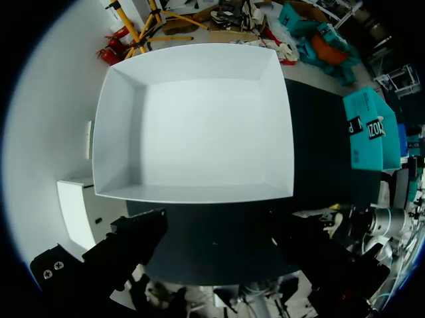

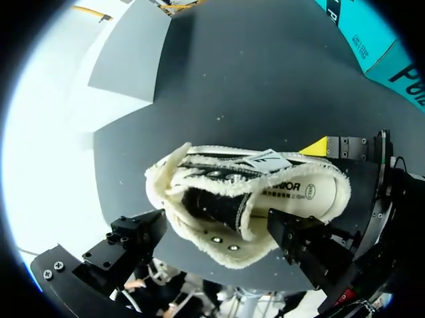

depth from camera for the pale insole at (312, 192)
~4.9 in
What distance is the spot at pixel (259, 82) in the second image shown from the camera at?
~6.3 in
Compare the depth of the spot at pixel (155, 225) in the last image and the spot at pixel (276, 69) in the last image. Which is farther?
the spot at pixel (276, 69) in the last image
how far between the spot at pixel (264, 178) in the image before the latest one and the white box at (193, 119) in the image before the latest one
~9.3 in
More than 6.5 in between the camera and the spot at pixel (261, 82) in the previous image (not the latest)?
yep
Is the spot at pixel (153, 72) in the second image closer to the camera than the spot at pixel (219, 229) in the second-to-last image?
yep
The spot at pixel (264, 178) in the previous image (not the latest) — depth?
~13.7 in
